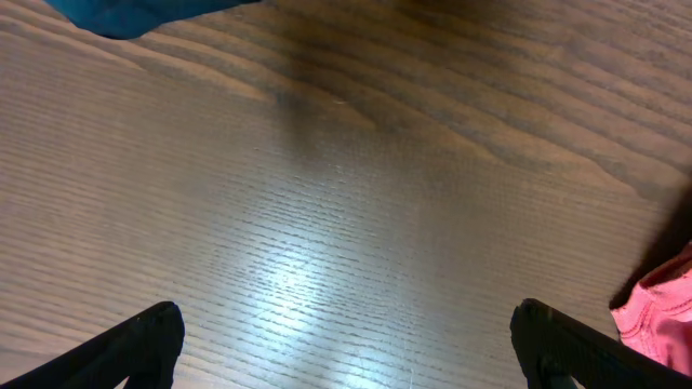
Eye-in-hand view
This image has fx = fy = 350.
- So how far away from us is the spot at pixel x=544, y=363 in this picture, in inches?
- 3.2 in
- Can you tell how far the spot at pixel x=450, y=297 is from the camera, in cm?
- 22.0 cm
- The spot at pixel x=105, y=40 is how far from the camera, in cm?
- 19.7 cm
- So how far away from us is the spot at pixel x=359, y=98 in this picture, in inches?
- 7.9 in
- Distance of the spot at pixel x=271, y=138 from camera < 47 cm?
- yes
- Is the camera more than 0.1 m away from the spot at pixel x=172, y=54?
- yes
